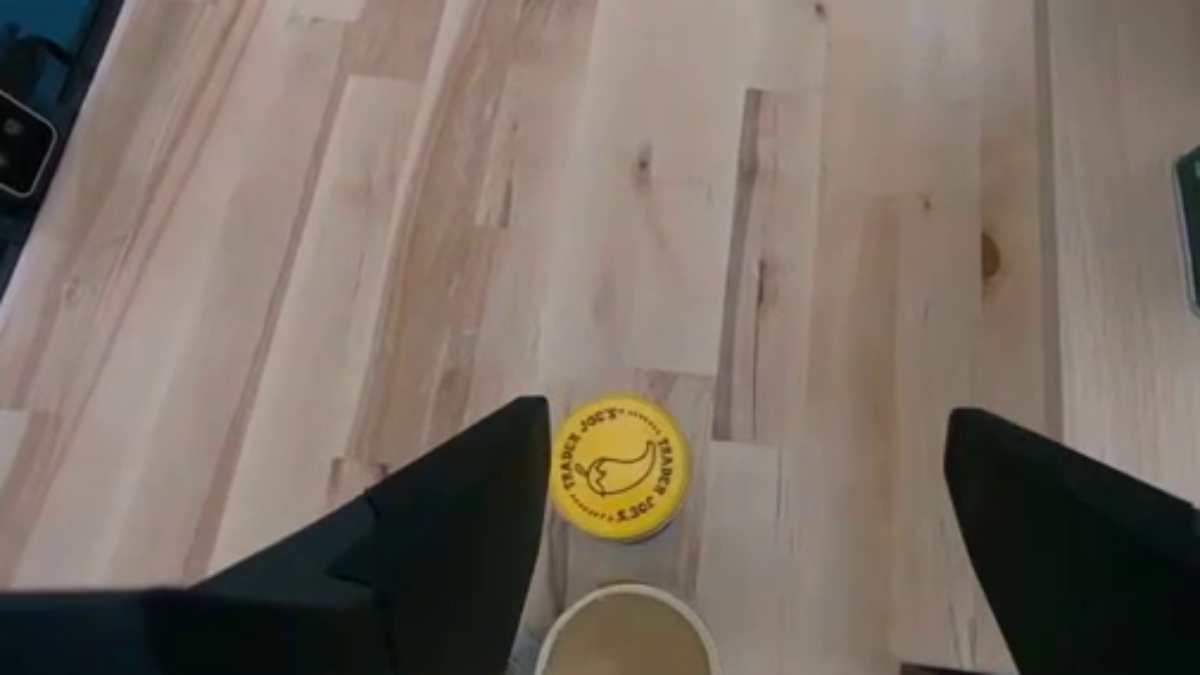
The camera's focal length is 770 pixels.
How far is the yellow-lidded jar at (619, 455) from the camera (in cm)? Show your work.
True size ≈ 4.8 cm
Edge pixels: (619, 395), (619, 540)
Size in pixels = 540 − 395 = 145 px
Depth = focal length × true size ÷ size in pixels = 770 × 4.8 ÷ 145 = 25.5 cm
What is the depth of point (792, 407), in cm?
37.7
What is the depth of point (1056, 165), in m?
0.256
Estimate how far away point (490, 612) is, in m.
0.082
